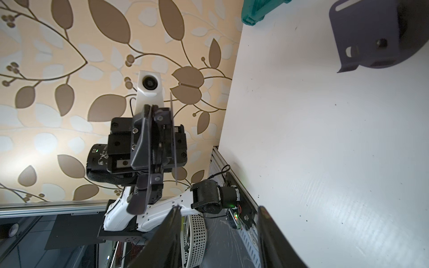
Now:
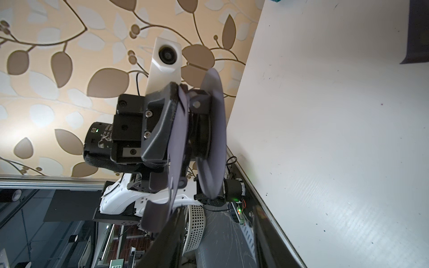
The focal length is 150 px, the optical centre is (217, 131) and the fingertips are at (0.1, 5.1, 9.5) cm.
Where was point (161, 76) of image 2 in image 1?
[146, 100]
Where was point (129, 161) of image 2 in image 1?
[123, 171]
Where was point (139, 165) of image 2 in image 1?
[135, 177]
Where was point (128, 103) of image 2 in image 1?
[119, 124]
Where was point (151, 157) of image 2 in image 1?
[138, 164]
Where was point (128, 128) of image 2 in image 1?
[120, 144]
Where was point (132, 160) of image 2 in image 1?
[125, 170]
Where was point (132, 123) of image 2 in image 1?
[123, 139]
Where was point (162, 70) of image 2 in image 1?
[147, 95]
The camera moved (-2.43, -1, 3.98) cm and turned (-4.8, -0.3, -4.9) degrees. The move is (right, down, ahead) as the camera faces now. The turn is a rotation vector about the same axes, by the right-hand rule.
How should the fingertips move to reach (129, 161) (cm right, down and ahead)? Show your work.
Same point in image 1: (123, 171)
Lens distortion: small, but non-square pixels can throw off triangulation
Estimated depth ≈ 18.3 cm
Right of the camera ≈ -10.7 cm
Down from the camera ≈ 3.4 cm
Offset = (right, down, depth) − fingertips = (-10.7, 3.4, 18.3) − (0.1, 5.1, 9.5) = (-10.8, -1.7, 8.8) cm
Between the fingers? no
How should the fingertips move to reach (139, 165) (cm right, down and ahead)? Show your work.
Same point in image 1: (135, 177)
Lens distortion: small, but non-square pixels can throw off triangulation
Estimated depth ≈ 19.5 cm
Right of the camera ≈ -10.1 cm
Down from the camera ≈ 4.2 cm
Offset = (right, down, depth) − fingertips = (-10.1, 4.2, 19.5) − (0.1, 5.1, 9.5) = (-10.2, -0.9, 10.0) cm
Between the fingers? no
